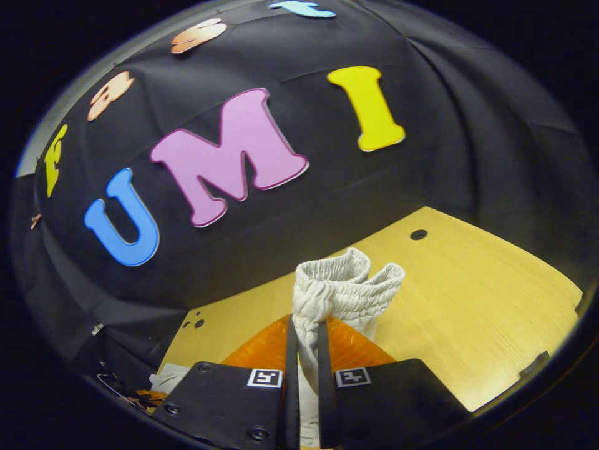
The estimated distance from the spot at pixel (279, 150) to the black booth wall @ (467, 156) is 66.8 centimetres.
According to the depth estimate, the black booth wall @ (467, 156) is 50.0 centimetres from the camera.
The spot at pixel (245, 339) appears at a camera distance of 44.6 centimetres.
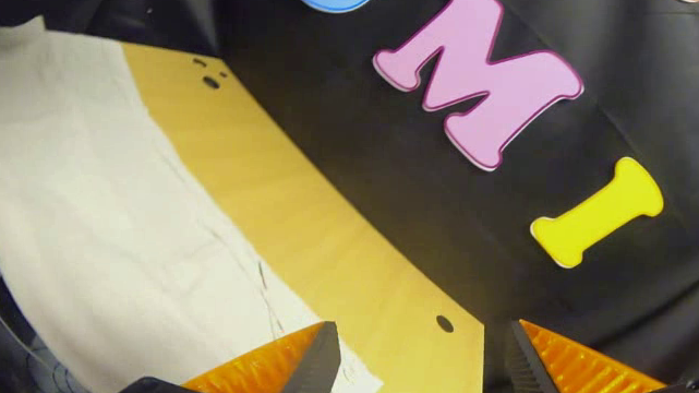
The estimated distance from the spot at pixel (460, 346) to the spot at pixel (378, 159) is 52.3 centimetres.
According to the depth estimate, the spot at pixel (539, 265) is 70.5 centimetres from the camera.
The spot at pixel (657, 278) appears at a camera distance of 58.0 centimetres.
